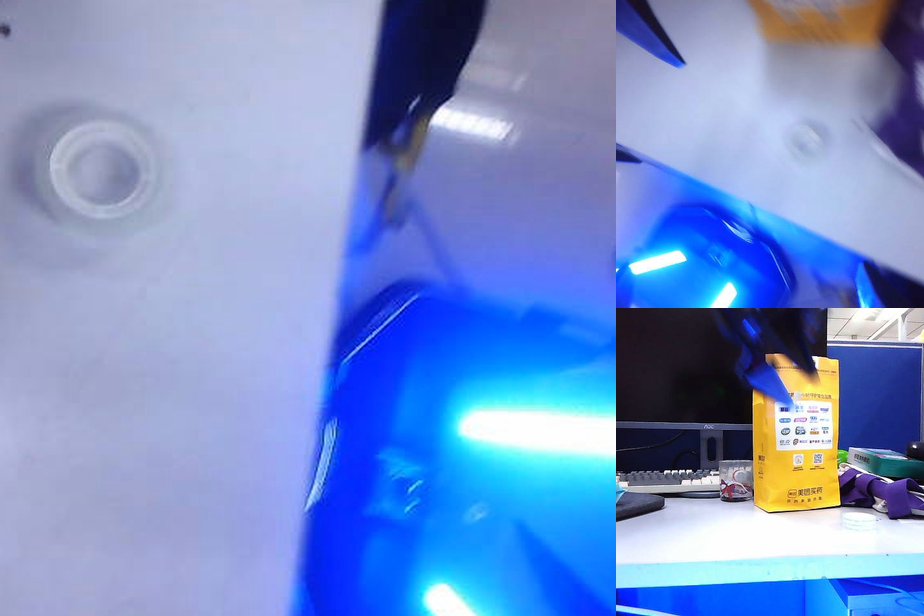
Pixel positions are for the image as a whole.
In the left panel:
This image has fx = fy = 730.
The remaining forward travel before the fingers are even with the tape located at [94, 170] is 0.192 m.
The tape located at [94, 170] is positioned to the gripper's left.
